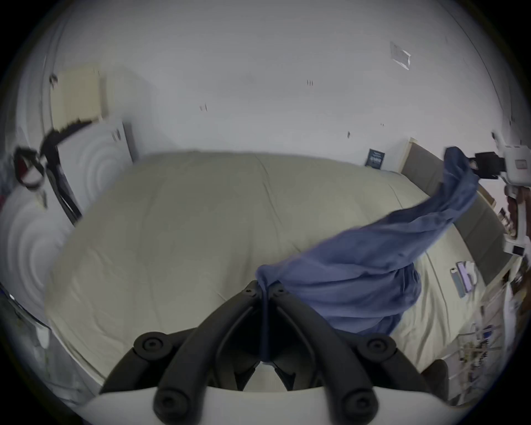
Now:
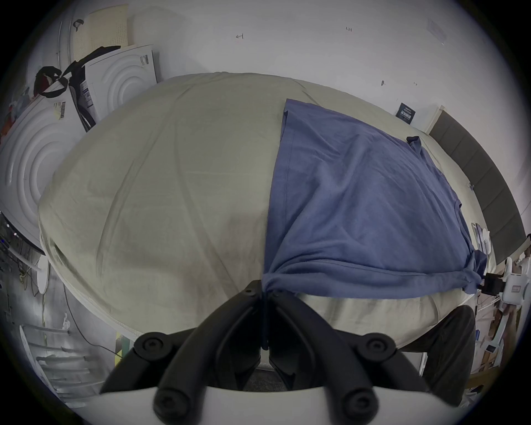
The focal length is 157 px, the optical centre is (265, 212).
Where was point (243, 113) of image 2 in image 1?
[202, 255]
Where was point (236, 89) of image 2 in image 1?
[197, 200]
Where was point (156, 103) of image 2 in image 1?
[128, 218]
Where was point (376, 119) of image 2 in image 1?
[341, 199]
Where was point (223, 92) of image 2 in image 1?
[186, 207]
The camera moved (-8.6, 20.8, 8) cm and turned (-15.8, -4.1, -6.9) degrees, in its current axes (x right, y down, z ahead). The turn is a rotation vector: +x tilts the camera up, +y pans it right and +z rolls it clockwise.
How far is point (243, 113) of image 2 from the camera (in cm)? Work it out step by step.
In image 1: (202, 255)
Lens distortion: too large to triangulate
Depth ~ 30.6 cm
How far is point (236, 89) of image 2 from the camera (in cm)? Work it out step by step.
In image 1: (197, 200)
Lens distortion: too large to triangulate
Depth ~ 42.2 cm
